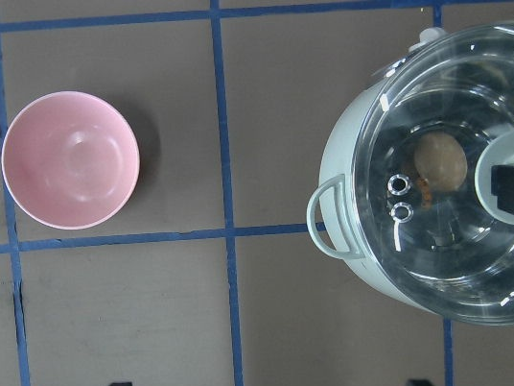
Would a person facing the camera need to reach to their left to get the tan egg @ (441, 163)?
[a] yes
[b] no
a
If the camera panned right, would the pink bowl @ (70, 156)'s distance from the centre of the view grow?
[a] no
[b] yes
b
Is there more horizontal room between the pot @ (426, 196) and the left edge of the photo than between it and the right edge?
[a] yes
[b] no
a
